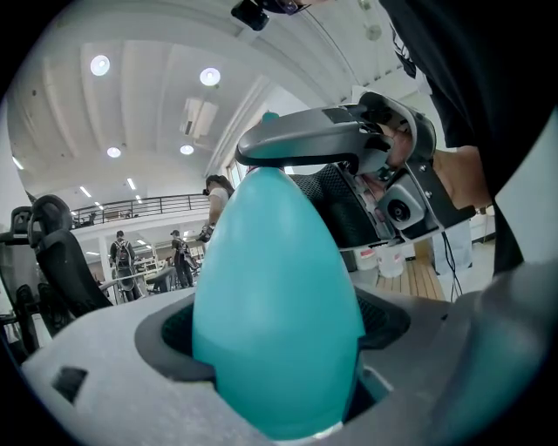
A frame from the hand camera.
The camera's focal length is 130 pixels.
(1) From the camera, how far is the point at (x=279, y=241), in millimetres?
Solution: about 72 millimetres
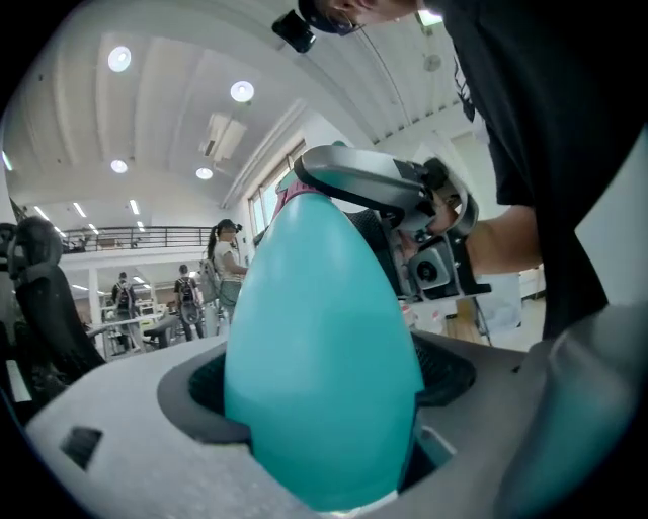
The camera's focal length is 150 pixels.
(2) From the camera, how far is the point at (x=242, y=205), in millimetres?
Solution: about 4895 millimetres
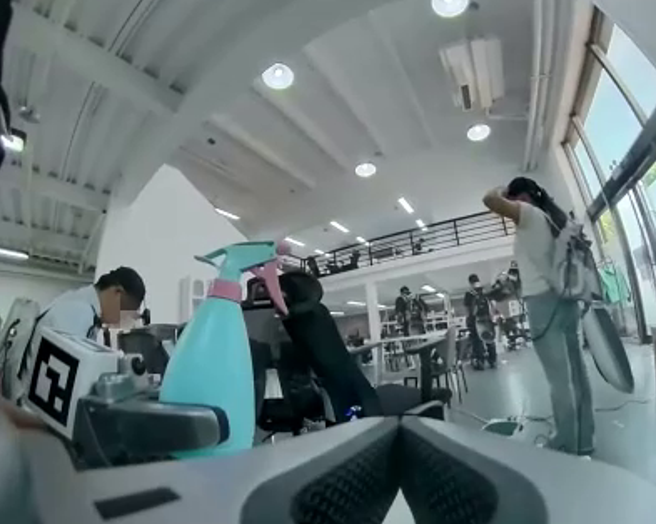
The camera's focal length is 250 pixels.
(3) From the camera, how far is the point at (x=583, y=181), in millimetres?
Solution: about 3096 millimetres
